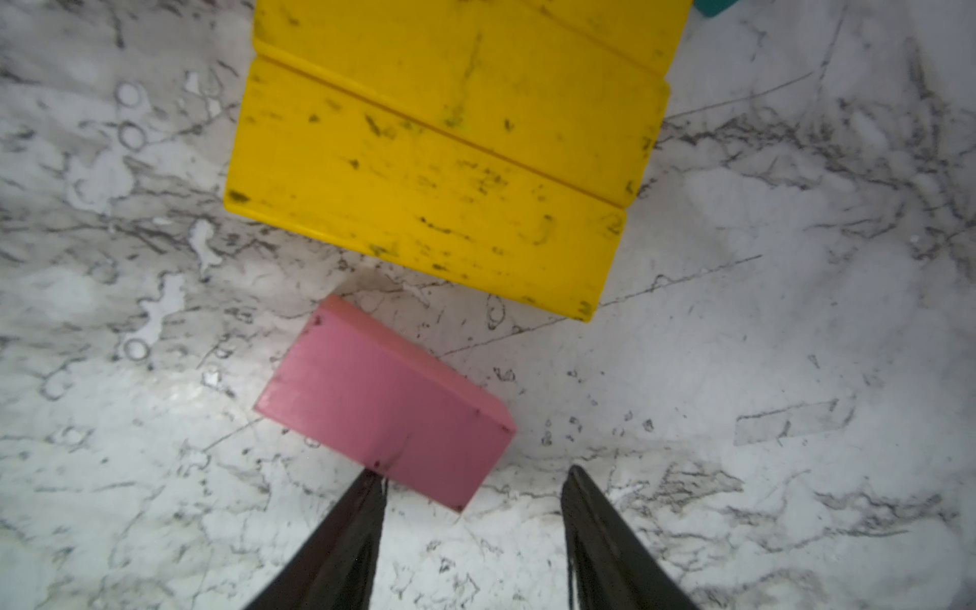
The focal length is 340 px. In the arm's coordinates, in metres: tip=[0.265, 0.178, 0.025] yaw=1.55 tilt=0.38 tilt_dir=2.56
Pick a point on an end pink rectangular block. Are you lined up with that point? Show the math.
End pink rectangular block: pixel (357, 388)
Where the gripper would land: (479, 492)
Error right in the picture: about -0.031 m
Error up in the picture: about 0.031 m
Picture right, in the arm's axes = (cos(yaw), sin(yaw)) = (cos(1.55), sin(1.55)) = (0.021, 1.000)
Picture up, in the arm's axes = (-sin(yaw), cos(yaw)) = (-1.000, 0.021)
Move = error right * picture right + error up * picture up = -0.031 * (0.021, 1.000) + 0.031 * (-1.000, 0.021) = (-0.032, -0.030) m
Target = tip + move = (0.265, 0.178) + (-0.032, -0.030) = (0.233, 0.148) m
Length of the move = sqrt((-0.032)^2 + (-0.030)^2) = 0.044 m
Lined up (within 0.02 m)? 0.044 >= 0.02, so no
